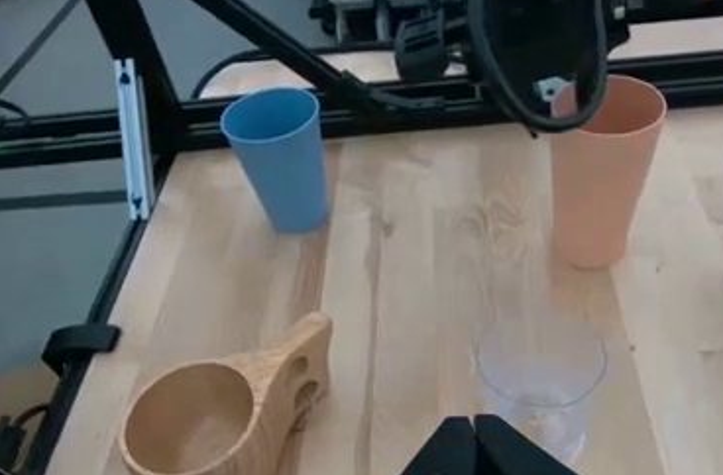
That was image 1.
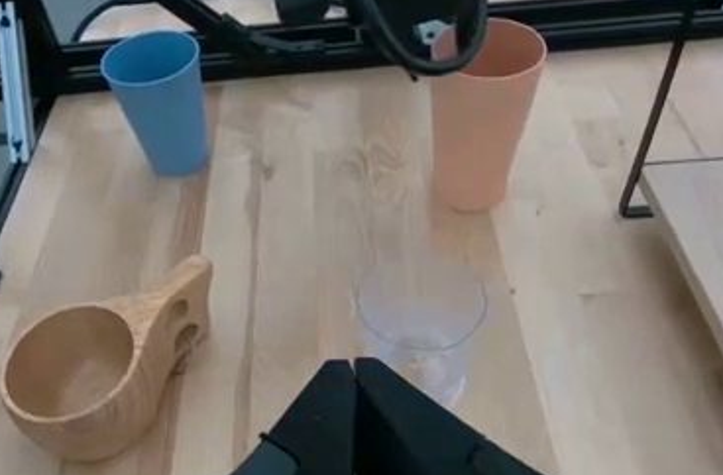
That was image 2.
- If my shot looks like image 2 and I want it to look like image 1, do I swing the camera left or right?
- Left
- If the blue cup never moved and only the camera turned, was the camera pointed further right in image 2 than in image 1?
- Yes
